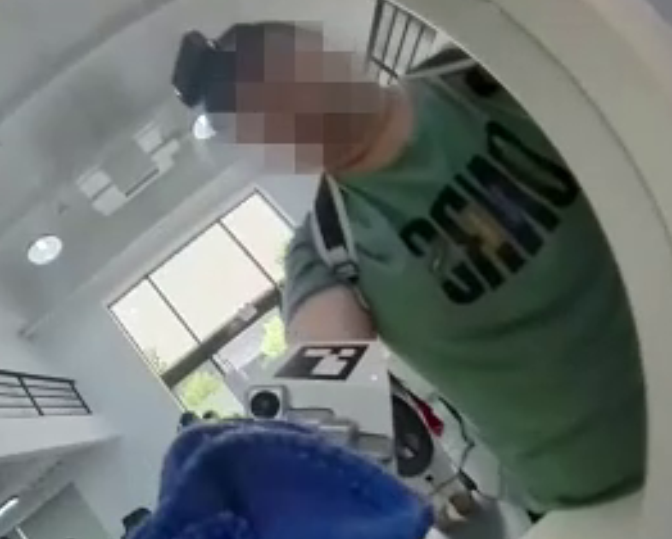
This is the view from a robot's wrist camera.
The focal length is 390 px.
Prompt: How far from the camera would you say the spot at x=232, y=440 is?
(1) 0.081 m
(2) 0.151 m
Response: (1) 0.081 m

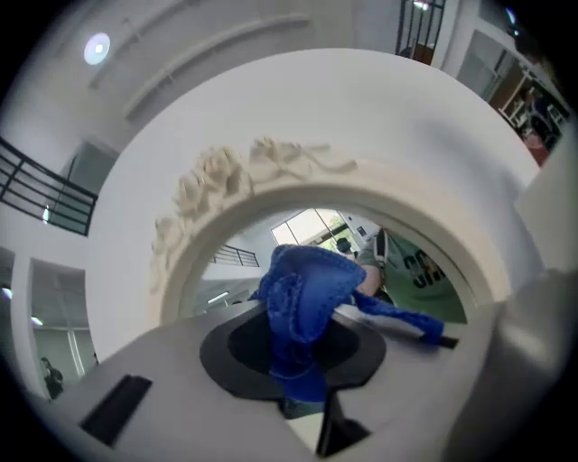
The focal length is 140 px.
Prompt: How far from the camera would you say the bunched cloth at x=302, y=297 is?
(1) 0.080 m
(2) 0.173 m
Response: (1) 0.080 m

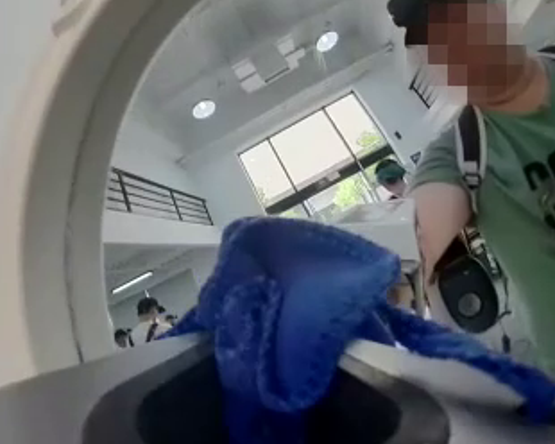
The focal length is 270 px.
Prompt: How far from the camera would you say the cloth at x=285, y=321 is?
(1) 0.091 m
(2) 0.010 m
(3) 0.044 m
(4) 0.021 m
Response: (1) 0.091 m

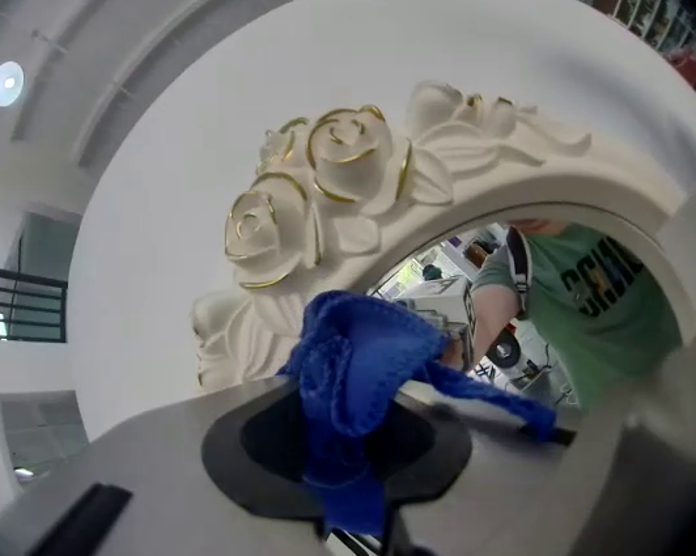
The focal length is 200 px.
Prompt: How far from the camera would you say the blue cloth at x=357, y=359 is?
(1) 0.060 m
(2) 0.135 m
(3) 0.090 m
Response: (3) 0.090 m

